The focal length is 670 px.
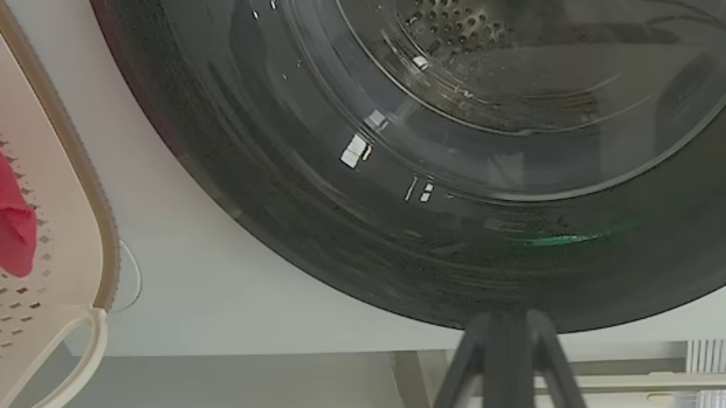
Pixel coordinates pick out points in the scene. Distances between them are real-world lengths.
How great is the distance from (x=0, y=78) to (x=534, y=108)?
1.166 ft

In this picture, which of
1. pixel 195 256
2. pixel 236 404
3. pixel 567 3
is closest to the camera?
pixel 567 3

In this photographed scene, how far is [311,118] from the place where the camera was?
17.66 inches

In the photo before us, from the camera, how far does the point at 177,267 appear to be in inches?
22.39

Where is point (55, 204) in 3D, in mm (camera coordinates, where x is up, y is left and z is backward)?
(-1, 217, -536)

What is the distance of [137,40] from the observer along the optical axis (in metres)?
0.427

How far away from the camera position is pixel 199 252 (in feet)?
1.824

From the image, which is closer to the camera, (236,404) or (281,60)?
(281,60)

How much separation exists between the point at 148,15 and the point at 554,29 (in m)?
0.244

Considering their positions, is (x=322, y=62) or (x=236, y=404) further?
(x=236, y=404)

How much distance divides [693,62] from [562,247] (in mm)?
146

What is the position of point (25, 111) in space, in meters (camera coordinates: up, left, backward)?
(0.063, 0.225, -0.507)

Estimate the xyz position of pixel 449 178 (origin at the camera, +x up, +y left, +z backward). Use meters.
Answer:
(0.018, -0.061, -0.465)

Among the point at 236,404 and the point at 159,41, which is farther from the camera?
the point at 236,404

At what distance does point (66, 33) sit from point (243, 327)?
257mm

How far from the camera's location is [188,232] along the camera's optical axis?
0.547m

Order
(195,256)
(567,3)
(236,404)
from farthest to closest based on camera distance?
1. (236,404)
2. (195,256)
3. (567,3)

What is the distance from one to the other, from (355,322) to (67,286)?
209 millimetres

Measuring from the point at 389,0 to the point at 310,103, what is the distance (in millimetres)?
85

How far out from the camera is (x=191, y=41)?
16.59 inches

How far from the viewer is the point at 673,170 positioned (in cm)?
39.8

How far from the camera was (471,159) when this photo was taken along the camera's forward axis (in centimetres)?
47.0

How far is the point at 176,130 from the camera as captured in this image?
450 millimetres
